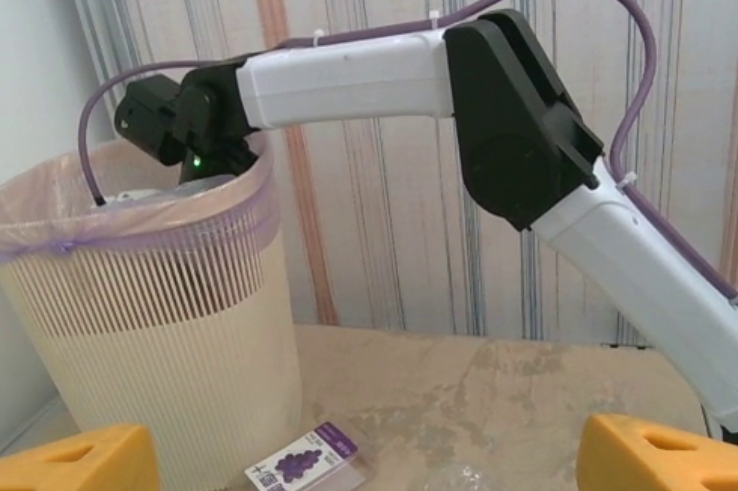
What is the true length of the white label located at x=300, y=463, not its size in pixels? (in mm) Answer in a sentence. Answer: The longest side of the white label located at x=300, y=463 is approximately 74 millimetres.
